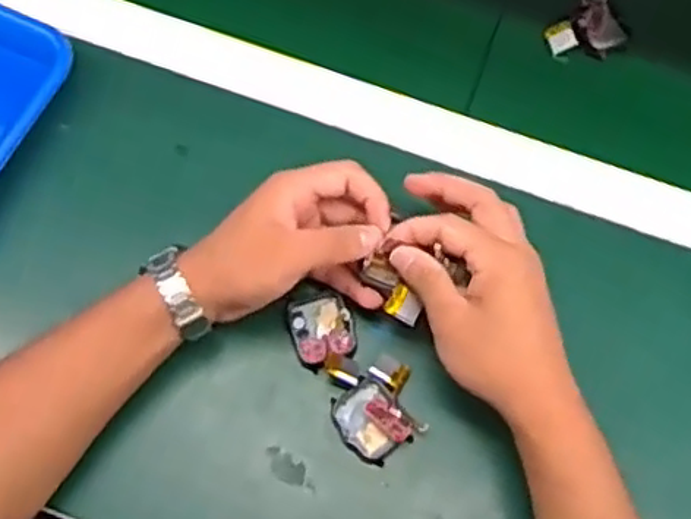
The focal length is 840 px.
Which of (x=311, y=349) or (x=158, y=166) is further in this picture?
(x=158, y=166)

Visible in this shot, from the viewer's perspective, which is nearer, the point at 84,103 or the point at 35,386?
the point at 35,386

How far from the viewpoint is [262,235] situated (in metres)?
0.478

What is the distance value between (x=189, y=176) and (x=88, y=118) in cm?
7.7

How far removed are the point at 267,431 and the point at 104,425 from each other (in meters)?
0.094

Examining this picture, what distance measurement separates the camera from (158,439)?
496mm

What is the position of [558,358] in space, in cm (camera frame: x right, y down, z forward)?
(11.3, 5.2, 44.4)

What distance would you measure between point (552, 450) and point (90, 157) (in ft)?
1.150

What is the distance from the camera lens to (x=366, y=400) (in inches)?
19.86

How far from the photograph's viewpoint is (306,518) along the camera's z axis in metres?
0.488

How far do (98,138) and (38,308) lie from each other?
0.392ft

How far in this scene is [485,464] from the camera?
0.498 meters

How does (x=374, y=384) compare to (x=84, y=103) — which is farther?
(x=84, y=103)

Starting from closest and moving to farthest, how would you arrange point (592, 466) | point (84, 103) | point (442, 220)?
point (592, 466) < point (442, 220) < point (84, 103)

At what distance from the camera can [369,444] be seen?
49.8 centimetres

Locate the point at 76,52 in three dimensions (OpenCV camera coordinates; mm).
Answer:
(-180, -138, 565)

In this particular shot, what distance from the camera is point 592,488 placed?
0.419 metres

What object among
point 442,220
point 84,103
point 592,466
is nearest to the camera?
point 592,466

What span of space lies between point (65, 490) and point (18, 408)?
0.058m

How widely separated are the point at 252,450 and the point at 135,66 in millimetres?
269

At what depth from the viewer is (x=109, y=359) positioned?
0.468 meters

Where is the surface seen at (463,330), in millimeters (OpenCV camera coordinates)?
(63, 38, 449)

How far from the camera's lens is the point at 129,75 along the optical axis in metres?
0.570
